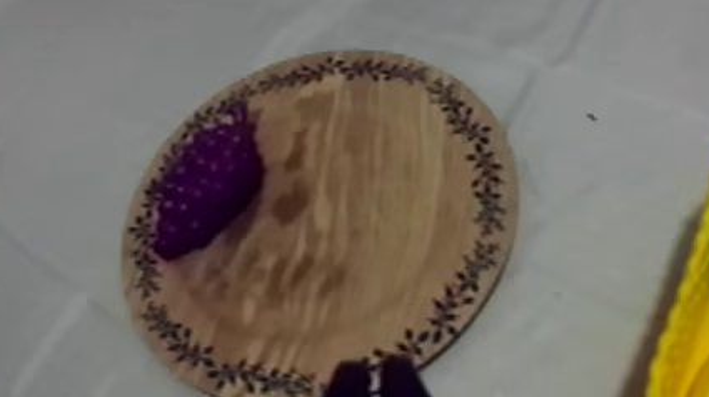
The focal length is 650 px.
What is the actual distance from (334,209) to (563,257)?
169 mm

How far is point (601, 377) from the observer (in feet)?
1.21

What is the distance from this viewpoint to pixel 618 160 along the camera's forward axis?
44.8 centimetres

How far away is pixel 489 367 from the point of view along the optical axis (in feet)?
1.28

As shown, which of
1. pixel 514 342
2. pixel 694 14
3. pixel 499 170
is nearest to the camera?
pixel 514 342

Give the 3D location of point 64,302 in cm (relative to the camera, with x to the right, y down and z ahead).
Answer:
(-24.4, 8.4, 49.9)

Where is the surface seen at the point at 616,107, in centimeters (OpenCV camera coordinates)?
(20.3, -7.3, 47.5)

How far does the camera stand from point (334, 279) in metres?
0.45

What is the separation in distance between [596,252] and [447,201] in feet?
0.36

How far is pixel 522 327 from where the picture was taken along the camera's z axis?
399 millimetres

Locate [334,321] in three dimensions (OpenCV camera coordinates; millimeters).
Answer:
(-14, 82, 431)

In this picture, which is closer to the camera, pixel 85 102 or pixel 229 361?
pixel 229 361

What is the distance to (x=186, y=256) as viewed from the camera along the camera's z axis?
19.29 inches

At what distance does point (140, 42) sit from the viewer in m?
0.66

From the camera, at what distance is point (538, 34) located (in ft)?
1.76

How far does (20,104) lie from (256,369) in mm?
461

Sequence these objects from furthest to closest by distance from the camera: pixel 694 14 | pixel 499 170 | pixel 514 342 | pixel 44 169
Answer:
pixel 44 169, pixel 694 14, pixel 499 170, pixel 514 342

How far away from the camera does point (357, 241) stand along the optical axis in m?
0.46

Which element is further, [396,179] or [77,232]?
[77,232]

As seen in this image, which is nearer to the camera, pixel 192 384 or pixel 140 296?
pixel 192 384

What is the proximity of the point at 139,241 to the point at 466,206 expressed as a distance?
0.26 metres

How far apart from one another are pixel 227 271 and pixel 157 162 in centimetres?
13.5

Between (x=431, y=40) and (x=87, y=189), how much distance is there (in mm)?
338
